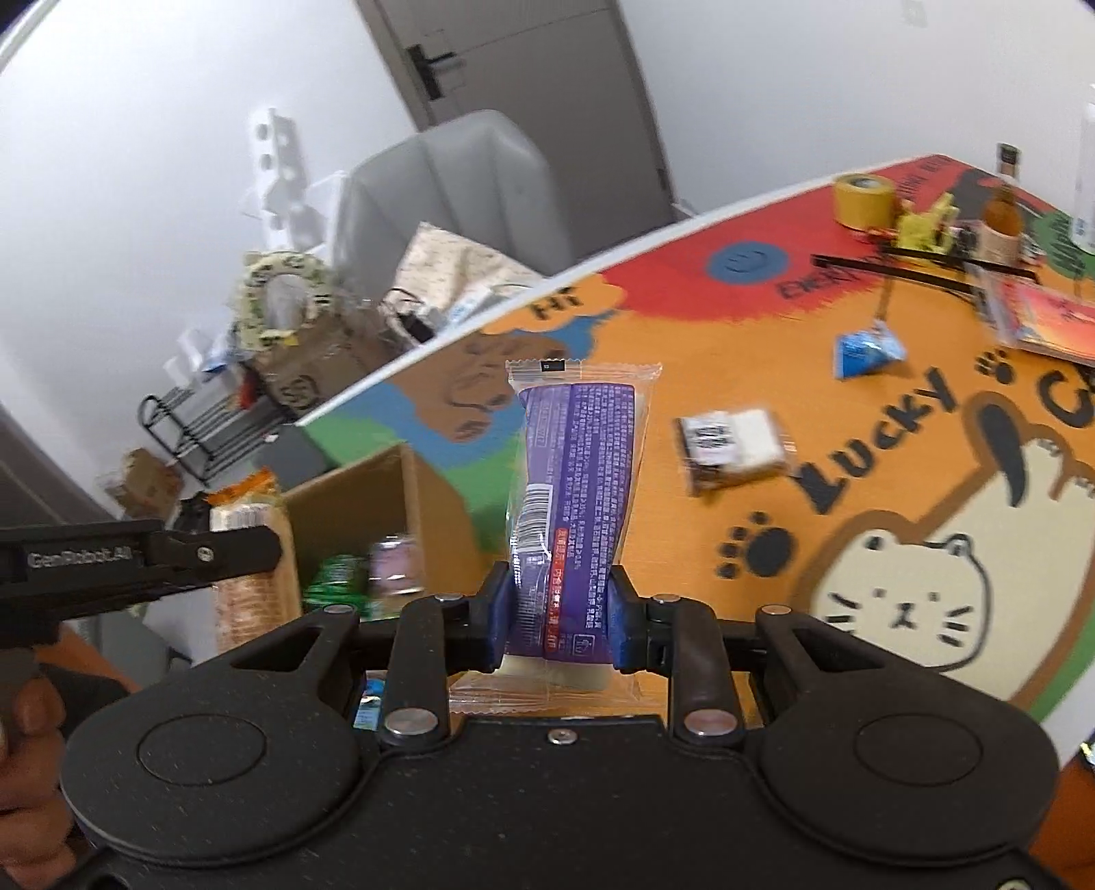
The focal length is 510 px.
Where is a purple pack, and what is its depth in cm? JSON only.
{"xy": [582, 493], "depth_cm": 14.9}
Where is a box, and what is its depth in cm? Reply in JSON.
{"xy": [384, 493], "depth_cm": 35.4}
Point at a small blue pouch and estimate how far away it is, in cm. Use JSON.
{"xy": [866, 350], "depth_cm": 35.0}
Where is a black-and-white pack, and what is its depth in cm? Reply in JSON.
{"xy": [733, 442], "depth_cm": 33.7}
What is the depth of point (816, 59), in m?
0.774
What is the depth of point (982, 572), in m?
0.239
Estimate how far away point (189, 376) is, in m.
1.632
